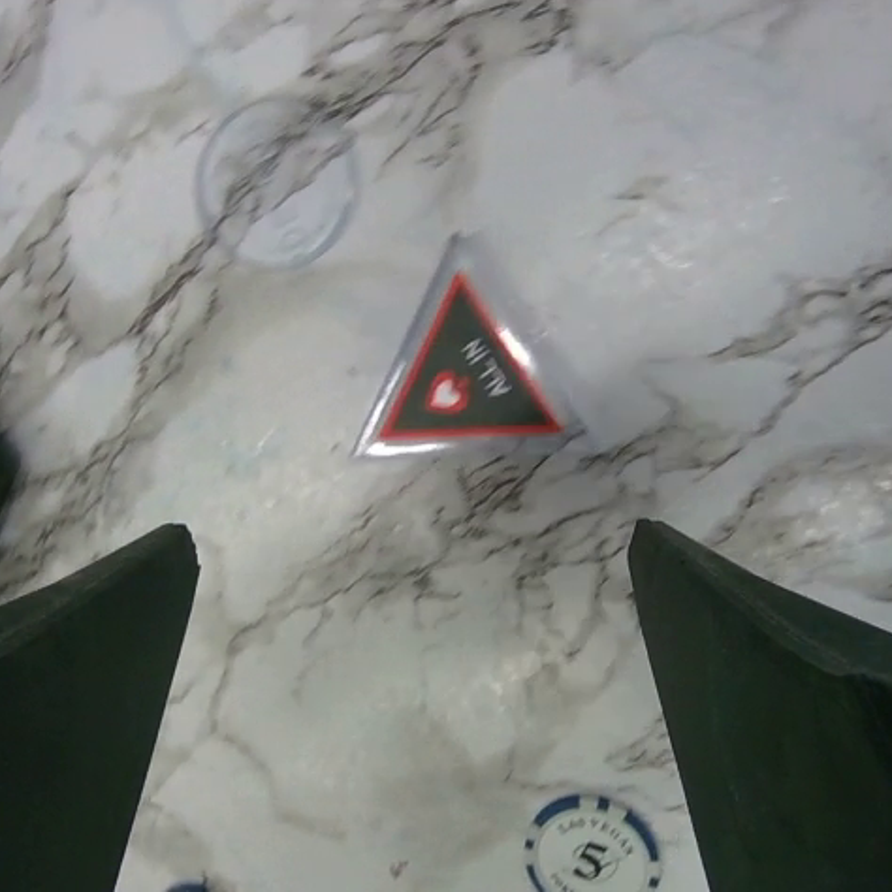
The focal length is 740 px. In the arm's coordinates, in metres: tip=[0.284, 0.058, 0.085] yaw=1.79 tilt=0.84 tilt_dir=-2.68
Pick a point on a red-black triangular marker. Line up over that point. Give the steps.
Red-black triangular marker: at (465, 373)
Going straight down, the gripper lands at: (484, 494)
Gap right in the picture ≈ -0.002 m
Gap up in the picture ≈ 0.035 m
Picture right, in the arm's axes = (cos(yaw), sin(yaw)) = (cos(1.79), sin(1.79)) = (-0.217, 0.976)
Picture up, in the arm's axes = (-sin(yaw), cos(yaw)) = (-0.976, -0.217)
Move = gap right * picture right + gap up * picture up = -0.002 * (-0.217, 0.976) + 0.035 * (-0.976, -0.217) = (-0.034, -0.010) m
New position = tip + move = (0.284, 0.058) + (-0.034, -0.010) = (0.250, 0.048) m
Distance to move = sqrt((-0.034)^2 + (-0.010)^2) = 0.035 m
Lined up before moving (within 0.02 m)? 0.035 >= 0.02, so no
